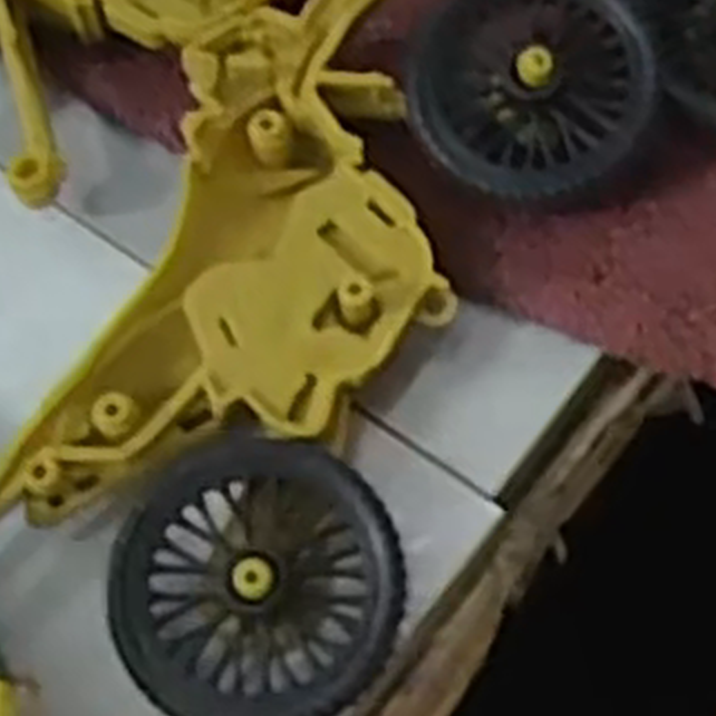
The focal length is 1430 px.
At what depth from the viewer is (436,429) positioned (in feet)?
0.680

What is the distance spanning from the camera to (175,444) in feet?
0.663

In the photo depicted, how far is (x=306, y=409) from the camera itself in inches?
7.89

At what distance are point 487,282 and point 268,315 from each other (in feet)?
0.107

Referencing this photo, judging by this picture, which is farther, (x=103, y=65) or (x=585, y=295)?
(x=103, y=65)

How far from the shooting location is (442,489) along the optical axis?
0.664ft

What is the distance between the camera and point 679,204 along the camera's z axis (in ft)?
0.690

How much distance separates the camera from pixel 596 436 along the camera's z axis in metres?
0.211

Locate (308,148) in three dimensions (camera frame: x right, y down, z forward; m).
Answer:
(-0.007, -0.032, 0.217)

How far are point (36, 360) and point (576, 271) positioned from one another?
8.3cm

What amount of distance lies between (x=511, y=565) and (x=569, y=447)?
0.019m

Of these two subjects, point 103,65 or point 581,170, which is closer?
point 581,170

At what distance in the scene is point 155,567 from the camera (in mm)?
193

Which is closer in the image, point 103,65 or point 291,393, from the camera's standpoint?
point 291,393

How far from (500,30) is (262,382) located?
0.065 meters

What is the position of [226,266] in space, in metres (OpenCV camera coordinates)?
(-0.019, -0.013, 0.207)

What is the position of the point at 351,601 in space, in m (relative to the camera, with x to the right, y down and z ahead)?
(-0.001, 0.032, 0.190)

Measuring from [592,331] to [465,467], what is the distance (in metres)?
0.027

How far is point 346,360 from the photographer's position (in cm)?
20.1

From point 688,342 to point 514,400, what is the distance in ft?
0.087

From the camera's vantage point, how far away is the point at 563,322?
20.7cm
